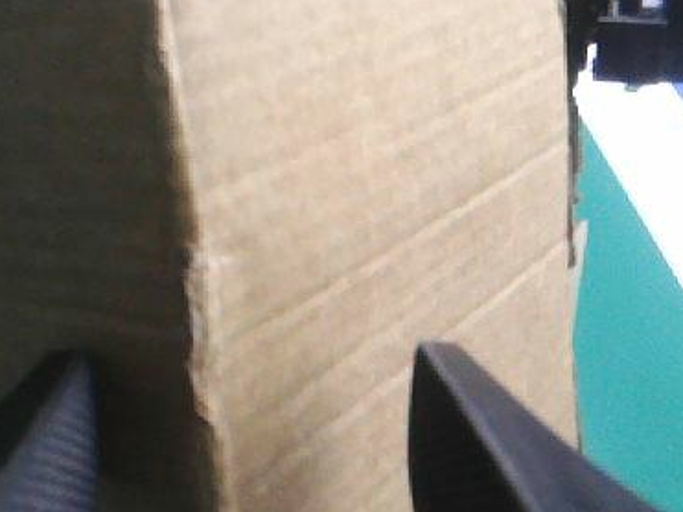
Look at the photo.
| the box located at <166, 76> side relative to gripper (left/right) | left |
